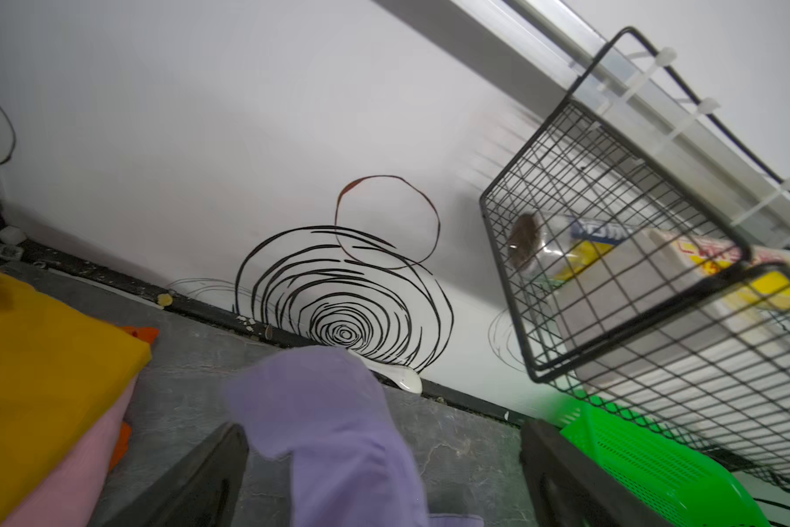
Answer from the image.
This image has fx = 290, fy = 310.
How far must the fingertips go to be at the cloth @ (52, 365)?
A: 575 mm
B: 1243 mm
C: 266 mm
C: 266 mm
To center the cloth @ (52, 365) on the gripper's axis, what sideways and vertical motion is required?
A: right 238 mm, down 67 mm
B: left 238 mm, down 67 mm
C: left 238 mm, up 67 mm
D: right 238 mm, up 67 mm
B: left 238 mm, down 67 mm
